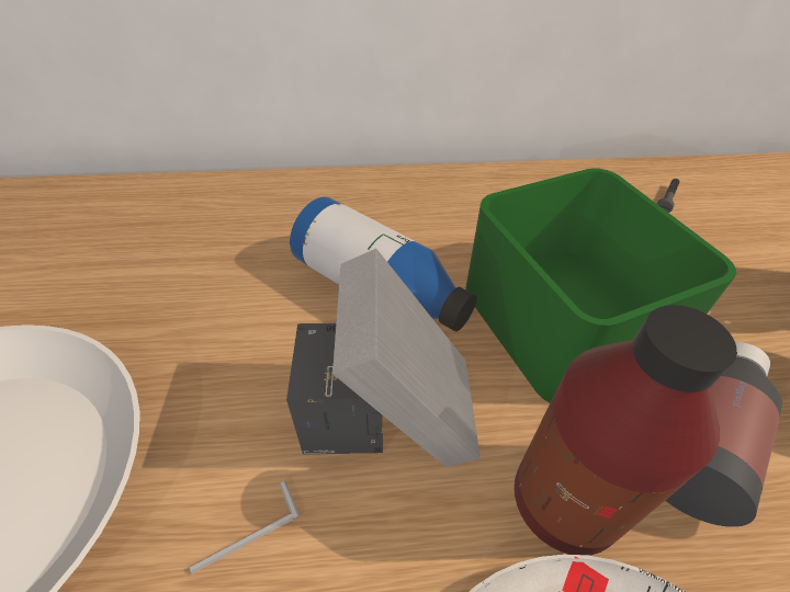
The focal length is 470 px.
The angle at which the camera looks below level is 47 degrees.
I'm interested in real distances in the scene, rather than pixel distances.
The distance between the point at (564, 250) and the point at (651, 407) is 27 centimeters.
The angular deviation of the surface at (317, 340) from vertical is 90 degrees.
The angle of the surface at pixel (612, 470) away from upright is 0 degrees.
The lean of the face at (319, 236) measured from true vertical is 46 degrees.
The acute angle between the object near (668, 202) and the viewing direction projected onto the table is 32 degrees.
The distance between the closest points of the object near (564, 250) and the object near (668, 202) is 11 centimeters.
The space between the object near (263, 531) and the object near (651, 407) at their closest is 13 centimeters.
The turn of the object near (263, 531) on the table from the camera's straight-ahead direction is 60 degrees.
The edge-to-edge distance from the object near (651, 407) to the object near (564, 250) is 3 centimeters.
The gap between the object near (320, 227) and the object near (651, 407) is 9 centimeters.
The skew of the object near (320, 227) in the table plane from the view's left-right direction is 38 degrees.
